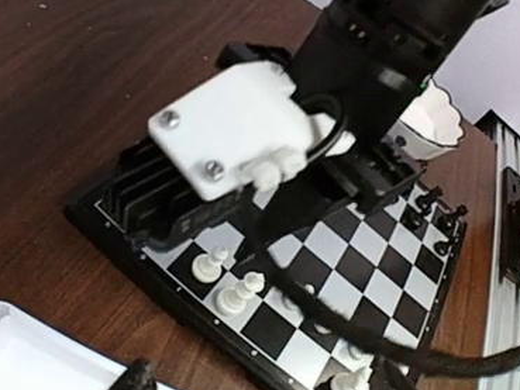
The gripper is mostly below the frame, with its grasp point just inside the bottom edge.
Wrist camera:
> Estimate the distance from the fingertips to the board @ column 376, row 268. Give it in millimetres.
about 304 millimetres
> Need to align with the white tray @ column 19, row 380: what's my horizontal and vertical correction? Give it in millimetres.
left by 138 millimetres, down by 129 millimetres
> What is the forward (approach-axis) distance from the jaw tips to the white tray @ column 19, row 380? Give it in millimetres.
about 80 millimetres
